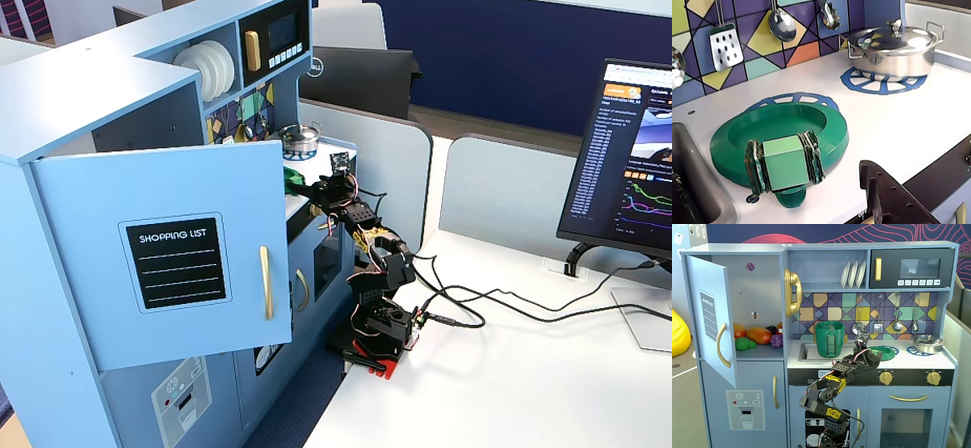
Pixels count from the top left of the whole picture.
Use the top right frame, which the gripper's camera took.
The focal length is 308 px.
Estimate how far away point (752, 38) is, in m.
0.394
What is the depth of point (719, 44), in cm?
35.7
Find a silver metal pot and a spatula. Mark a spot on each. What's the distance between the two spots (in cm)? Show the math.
Silver metal pot: at (891, 49), depth: about 33.3 cm
Spatula: at (725, 44), depth: about 36.1 cm
Offset in the image plane: about 19.4 cm
Depth offset = 36.1 - 33.3 = 2.8 cm
Total distance = sqrt(offset in the image plane^2 + depth offset^2) = sqrt(19.4^2 + 2.8^2) = 19.6 cm
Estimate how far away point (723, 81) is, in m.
0.391
